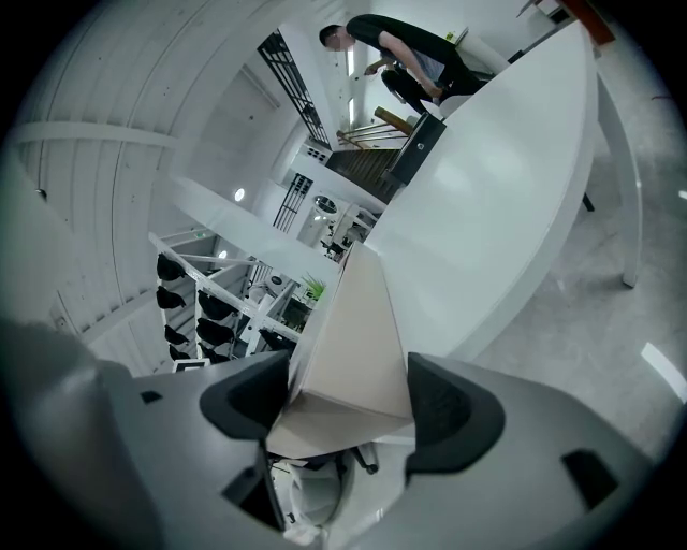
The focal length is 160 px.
[INFO] sensor-to-pixel (x=393, y=414) distance: 6.3 centimetres
[INFO] lens-to-pixel (x=427, y=342) distance: 10.7 centimetres
[INFO] pixel (x=291, y=194) depth: 570.4 centimetres
[INFO] pixel (x=426, y=164) z-depth: 35.9 centimetres
[INFO] pixel (x=395, y=145) or pixel (x=201, y=309) farther away: pixel (x=395, y=145)
[INFO] depth of pixel (x=365, y=134): 334.4 centimetres
